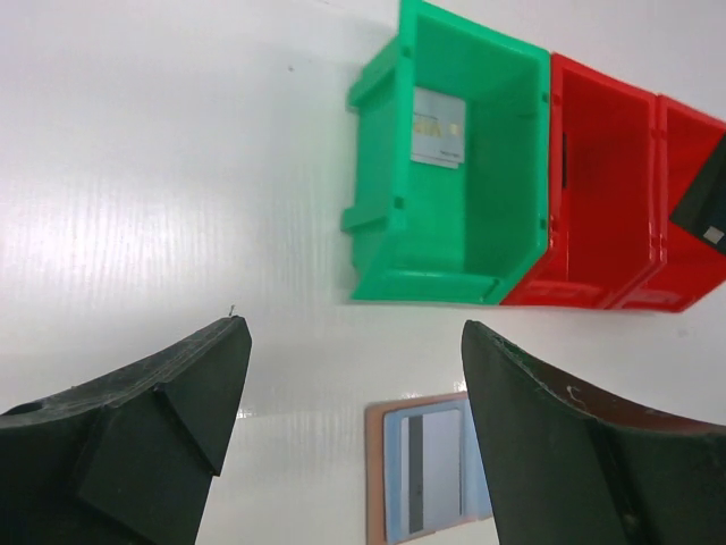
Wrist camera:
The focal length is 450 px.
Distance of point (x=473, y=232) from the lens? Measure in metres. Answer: 0.355
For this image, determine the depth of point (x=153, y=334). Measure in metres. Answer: 0.263
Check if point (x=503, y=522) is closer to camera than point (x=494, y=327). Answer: yes
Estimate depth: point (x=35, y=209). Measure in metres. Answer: 0.241
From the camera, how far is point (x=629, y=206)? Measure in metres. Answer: 0.363
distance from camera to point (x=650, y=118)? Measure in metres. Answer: 0.355
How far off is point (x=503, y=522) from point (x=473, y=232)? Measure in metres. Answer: 0.274
